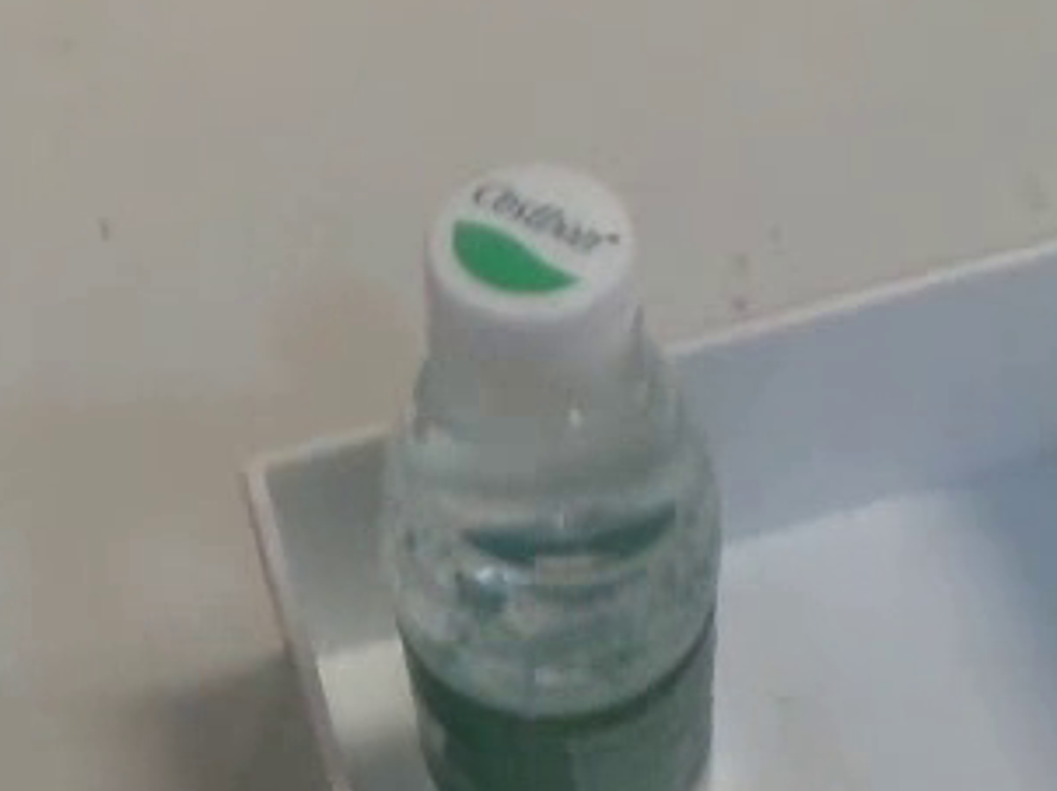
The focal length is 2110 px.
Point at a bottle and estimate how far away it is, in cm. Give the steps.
Pixel: (565, 624)
Edge pixels: (383, 535), (719, 535)
Size in pixels = 719 - 383 = 336 px
Physical size ≈ 5.8 cm
Distance from the camera = focal length * physical size / size in pixels = 2110 * 5.8 / 336 = 36.4 cm
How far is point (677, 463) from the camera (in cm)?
34.7
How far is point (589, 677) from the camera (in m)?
0.367
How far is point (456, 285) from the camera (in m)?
0.311
